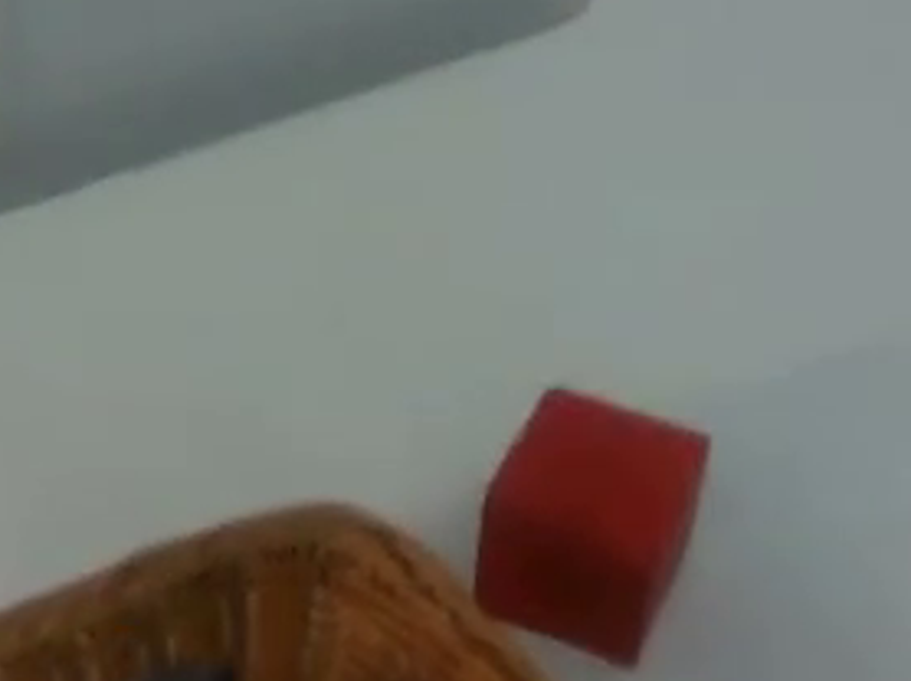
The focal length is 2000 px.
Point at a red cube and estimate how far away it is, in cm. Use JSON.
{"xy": [591, 499], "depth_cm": 53.7}
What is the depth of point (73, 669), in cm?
49.3
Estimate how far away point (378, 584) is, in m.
0.502
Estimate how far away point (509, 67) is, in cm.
79.2
